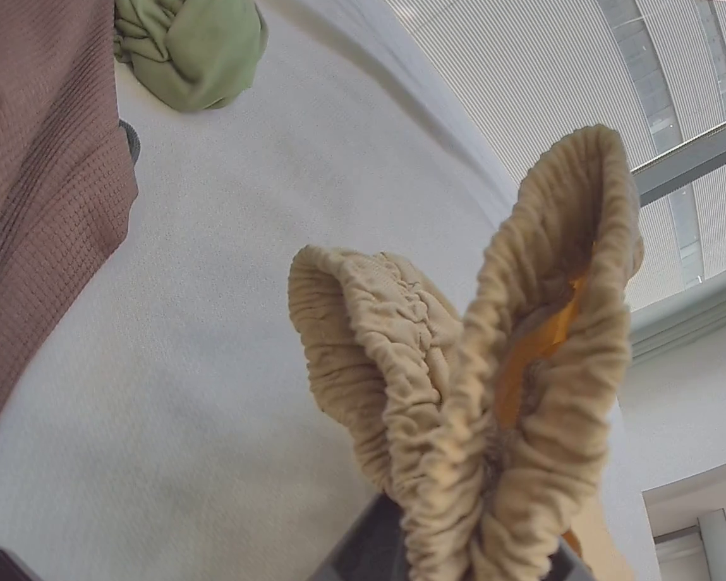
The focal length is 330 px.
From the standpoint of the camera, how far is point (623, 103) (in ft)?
2.812

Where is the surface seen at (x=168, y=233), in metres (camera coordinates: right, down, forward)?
(-0.077, -0.022, 0.123)

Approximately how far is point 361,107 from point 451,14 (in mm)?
913

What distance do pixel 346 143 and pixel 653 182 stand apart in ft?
4.539

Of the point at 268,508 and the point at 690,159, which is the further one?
the point at 690,159

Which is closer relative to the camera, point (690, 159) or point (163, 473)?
point (163, 473)

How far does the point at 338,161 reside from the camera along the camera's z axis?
227mm

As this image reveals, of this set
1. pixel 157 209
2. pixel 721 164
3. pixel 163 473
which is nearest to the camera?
pixel 163 473

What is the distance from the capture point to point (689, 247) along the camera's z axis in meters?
1.059

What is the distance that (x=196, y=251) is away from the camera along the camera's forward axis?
5.09 inches

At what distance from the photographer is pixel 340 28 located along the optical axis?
1.125ft

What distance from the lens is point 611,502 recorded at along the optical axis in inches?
14.28

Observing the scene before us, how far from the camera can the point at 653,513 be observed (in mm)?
1363

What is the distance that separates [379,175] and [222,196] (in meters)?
0.147

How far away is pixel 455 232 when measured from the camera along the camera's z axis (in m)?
0.332

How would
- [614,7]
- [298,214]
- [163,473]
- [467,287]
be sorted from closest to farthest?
[163,473], [298,214], [467,287], [614,7]

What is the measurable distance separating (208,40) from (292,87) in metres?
0.096

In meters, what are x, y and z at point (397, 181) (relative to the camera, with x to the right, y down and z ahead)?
(0.028, -0.097, 0.283)

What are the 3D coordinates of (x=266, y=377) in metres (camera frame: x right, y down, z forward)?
(-0.039, 0.034, 0.129)

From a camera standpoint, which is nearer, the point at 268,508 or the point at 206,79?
the point at 268,508

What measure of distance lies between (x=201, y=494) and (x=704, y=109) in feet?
5.591

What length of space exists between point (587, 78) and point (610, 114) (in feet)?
0.582

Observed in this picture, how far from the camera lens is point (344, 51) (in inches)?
12.55
